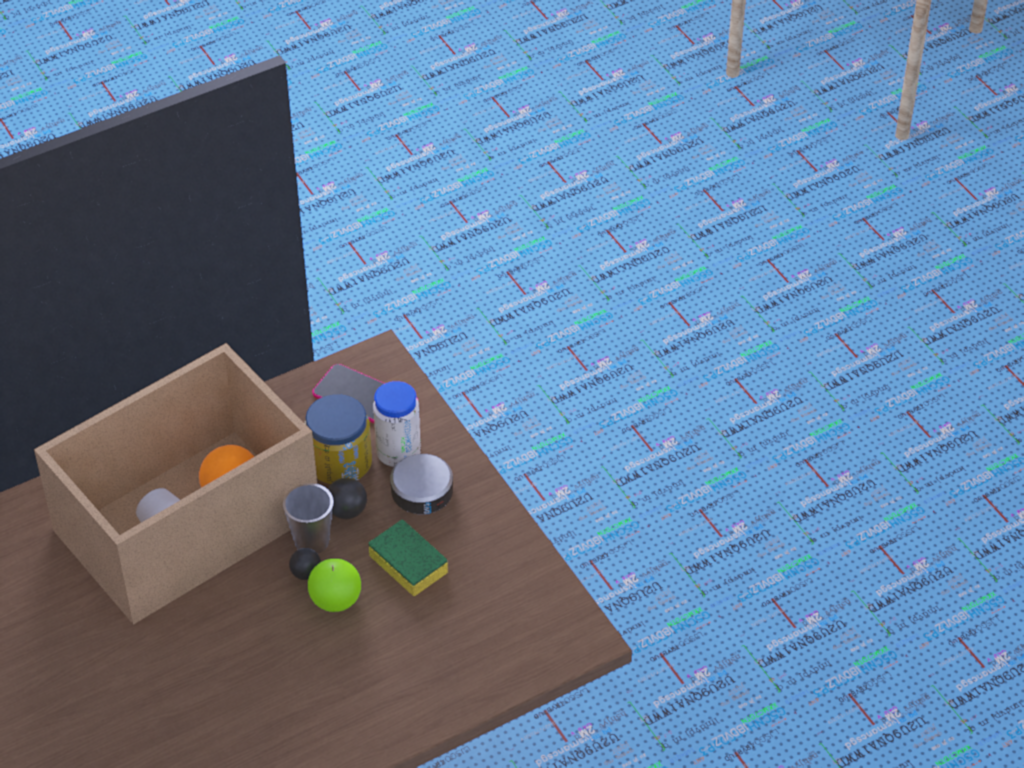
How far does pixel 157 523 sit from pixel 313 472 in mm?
249

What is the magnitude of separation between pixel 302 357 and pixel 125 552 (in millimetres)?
956

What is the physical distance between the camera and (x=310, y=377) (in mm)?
3425

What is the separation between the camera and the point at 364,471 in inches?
129.61

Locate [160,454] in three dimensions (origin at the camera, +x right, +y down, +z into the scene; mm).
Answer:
(-481, 96, 3274)

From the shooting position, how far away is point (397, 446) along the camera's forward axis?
128.88 inches

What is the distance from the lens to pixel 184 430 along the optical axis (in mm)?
3277

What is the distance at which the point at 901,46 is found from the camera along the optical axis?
5.00 m

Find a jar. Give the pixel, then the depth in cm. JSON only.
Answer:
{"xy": [396, 422], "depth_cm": 323.7}

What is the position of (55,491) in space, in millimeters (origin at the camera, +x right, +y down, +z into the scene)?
(-597, 141, 3130)

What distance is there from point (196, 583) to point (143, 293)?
25.04 inches

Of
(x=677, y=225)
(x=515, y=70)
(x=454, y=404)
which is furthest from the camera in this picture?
(x=515, y=70)

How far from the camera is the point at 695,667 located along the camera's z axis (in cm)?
395.6

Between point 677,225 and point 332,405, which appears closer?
point 332,405

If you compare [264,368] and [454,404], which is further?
[454,404]

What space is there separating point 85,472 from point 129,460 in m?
0.07

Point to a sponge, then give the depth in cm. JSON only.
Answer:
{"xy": [408, 557], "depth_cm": 317.3}

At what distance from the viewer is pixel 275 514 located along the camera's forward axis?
3196 mm

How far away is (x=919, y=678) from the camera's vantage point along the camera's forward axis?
394.1cm
